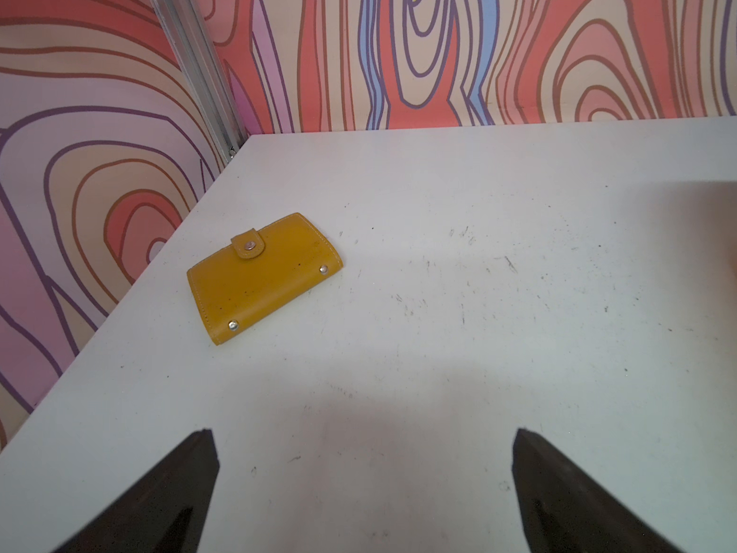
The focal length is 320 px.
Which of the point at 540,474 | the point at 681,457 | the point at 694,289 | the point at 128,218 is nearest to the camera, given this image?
the point at 540,474

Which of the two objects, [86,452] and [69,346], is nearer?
[86,452]

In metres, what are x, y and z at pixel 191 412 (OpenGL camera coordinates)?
(-0.107, -0.077, -0.191)

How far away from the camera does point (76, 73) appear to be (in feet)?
0.878

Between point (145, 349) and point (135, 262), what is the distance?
15.6cm

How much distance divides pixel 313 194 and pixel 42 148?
0.727ft

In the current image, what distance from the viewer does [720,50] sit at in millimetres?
320

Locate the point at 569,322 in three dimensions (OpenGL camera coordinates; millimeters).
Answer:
(125, -27, -202)

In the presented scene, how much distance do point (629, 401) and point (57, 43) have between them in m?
0.469

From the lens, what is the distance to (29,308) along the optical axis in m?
0.244

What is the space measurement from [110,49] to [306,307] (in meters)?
0.311

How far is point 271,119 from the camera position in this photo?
45.1 cm

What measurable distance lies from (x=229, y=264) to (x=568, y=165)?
0.320 meters

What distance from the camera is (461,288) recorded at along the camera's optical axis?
228mm

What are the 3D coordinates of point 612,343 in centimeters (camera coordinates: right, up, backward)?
(14.3, -3.7, -19.1)

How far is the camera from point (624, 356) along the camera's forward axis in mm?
185

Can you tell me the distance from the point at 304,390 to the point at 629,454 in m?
0.168

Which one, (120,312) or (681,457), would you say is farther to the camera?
(120,312)

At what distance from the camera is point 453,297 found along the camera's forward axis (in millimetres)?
224

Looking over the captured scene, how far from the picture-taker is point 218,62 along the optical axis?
40.5 centimetres

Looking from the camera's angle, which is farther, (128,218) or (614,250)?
(128,218)

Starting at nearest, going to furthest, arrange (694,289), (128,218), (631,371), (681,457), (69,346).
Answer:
(681,457)
(631,371)
(694,289)
(69,346)
(128,218)

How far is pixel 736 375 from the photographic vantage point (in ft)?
0.565
